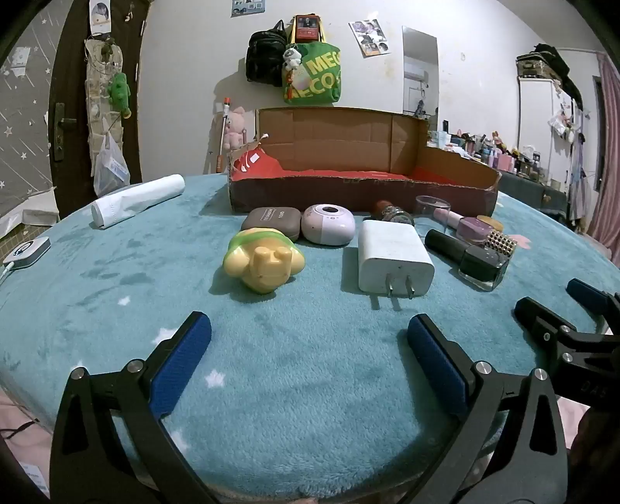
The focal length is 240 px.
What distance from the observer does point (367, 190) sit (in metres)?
0.246

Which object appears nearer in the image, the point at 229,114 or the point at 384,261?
the point at 384,261

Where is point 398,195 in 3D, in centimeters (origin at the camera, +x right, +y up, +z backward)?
(10.2, 5.8, -25.1)

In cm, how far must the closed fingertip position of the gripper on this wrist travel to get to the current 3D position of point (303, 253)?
5.7

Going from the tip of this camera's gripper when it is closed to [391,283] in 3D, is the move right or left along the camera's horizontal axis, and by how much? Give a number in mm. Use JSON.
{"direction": "right", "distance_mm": 49}

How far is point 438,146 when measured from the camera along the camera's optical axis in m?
1.292

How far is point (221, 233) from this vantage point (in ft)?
0.677

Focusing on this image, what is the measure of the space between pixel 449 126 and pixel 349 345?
6.066 ft

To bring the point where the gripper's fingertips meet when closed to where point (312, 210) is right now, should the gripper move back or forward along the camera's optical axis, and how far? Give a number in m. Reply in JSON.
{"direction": "forward", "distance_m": 0.067}

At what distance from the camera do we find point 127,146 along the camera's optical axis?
105.5 cm

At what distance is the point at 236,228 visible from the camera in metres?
0.219

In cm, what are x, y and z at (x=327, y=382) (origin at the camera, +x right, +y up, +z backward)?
(0.8, -5.4, -8.4)

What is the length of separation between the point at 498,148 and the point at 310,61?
1420mm

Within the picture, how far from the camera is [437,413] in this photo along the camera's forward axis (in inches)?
2.57

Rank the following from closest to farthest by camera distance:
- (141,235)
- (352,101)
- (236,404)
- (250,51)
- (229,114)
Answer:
(236,404)
(141,235)
(250,51)
(229,114)
(352,101)

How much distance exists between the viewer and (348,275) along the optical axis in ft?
0.503

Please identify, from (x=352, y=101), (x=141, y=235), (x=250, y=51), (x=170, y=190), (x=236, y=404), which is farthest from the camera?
(x=352, y=101)

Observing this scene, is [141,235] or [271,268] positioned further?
[141,235]

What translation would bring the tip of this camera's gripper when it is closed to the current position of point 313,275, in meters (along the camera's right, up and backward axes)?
(0.004, 0.017, -0.022)

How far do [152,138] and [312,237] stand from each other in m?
1.587

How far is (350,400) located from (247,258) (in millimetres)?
85

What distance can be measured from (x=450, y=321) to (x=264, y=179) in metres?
0.204

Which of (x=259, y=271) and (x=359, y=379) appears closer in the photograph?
(x=359, y=379)

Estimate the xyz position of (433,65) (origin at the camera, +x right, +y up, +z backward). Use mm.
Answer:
(876, 1269, -1135)

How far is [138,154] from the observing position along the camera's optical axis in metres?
1.197

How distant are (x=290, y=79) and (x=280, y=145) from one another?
0.885m

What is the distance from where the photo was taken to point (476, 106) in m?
1.274
